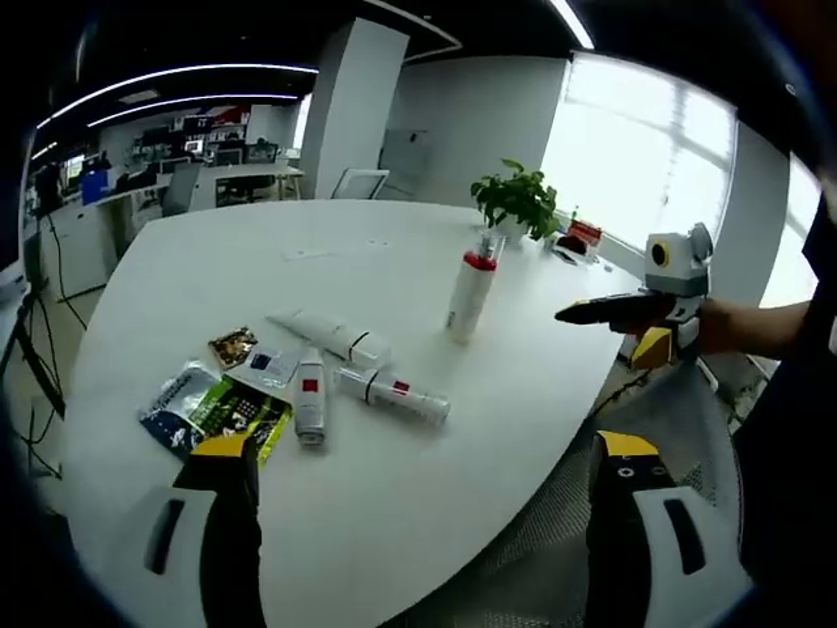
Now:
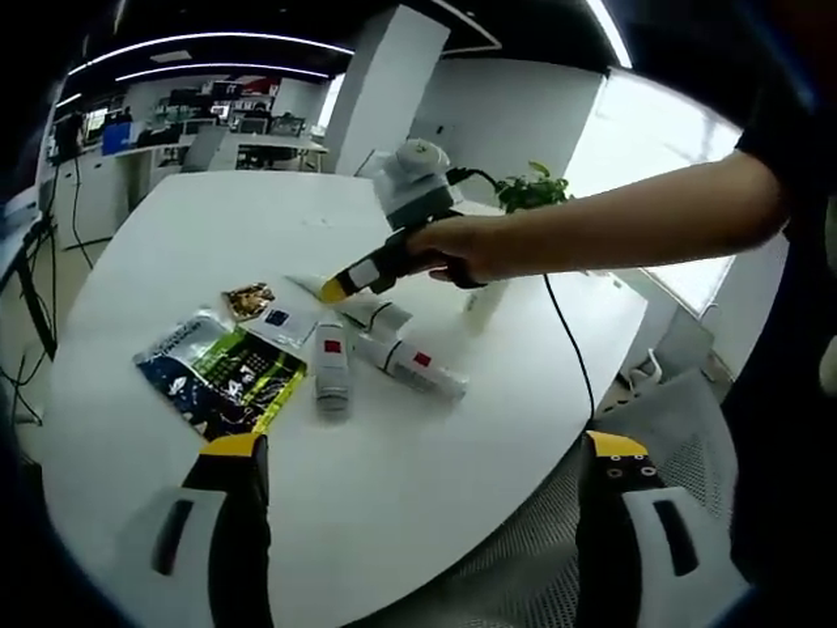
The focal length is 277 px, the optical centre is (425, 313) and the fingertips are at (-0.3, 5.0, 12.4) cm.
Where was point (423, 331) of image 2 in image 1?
[403, 356]
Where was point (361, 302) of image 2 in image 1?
[340, 336]
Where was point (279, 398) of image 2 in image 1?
[269, 440]
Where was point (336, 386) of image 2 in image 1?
[313, 424]
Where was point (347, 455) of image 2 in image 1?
[333, 487]
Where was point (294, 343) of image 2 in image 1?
[279, 385]
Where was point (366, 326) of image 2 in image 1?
[347, 359]
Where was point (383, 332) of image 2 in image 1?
[364, 364]
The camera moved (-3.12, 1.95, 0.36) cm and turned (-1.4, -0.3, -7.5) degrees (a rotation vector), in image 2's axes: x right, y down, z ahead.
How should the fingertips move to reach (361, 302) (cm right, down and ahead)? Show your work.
Match in image 1: (340, 336)
Lens distortion: too large to triangulate
Depth ~ 33.8 cm
Right of the camera = (x - centre x) * depth / focal length = (361 - 425) * 33.8 / 277 = -7.8 cm
Down from the camera = (y - centre y) * depth / focal length = (302 - 313) * 33.8 / 277 = -1.3 cm
Offset = (right, down, depth) - fingertips = (-7.8, -1.3, 33.8) - (-0.3, 5.0, 12.4) = (-7.5, -6.3, 21.4) cm
Between the fingers? no
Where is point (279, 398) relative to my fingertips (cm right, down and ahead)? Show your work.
Match in image 1: (269, 440)
Lens distortion: too large to triangulate
Depth ~ 20.7 cm
Right of the camera ~ -12.6 cm
Down from the camera ~ 7.3 cm
Offset = (right, down, depth) - fingertips = (-12.6, 7.3, 20.7) - (-0.3, 5.0, 12.4) = (-12.3, 2.3, 8.3) cm
Between the fingers? no
